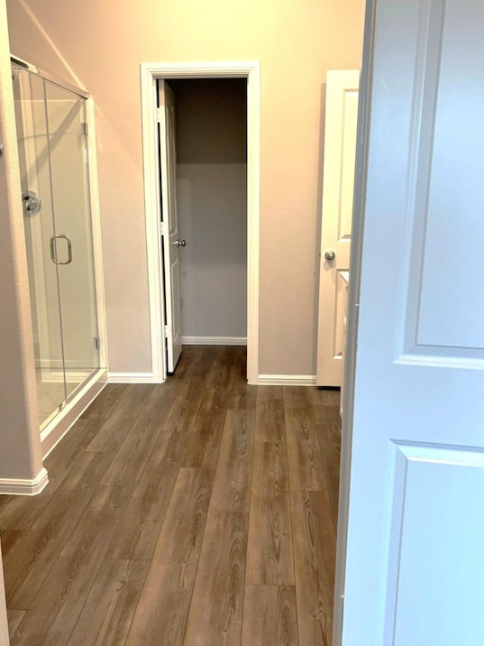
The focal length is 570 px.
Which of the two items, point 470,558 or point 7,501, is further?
point 7,501

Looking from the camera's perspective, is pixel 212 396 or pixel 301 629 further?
pixel 212 396

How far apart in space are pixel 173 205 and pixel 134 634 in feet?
10.5

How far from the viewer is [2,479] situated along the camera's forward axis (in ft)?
8.72

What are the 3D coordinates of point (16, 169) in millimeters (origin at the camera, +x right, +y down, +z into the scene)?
(-956, -652, 2396)

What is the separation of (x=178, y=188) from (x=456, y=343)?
409 centimetres

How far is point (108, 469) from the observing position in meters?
2.89

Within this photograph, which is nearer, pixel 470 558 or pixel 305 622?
pixel 470 558

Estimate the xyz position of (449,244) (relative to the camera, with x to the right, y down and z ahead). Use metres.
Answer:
(0.43, -0.16, 1.20)

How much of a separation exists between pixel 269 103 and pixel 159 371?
2.00m

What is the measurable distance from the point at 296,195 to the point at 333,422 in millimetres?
1525

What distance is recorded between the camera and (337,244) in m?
3.81

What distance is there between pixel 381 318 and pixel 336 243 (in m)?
2.63

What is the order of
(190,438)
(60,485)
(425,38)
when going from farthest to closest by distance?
1. (190,438)
2. (60,485)
3. (425,38)

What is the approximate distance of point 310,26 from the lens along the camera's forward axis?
362 centimetres

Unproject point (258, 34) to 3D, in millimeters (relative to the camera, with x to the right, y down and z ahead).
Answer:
(102, -1836, 3646)

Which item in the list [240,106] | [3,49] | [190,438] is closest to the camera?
[3,49]

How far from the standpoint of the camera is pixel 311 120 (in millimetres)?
3747

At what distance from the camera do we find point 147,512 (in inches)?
98.5

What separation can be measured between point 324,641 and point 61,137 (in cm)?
309

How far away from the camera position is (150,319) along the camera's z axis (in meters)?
4.08

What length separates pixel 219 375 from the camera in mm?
4354

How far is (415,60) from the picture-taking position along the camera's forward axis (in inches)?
45.0
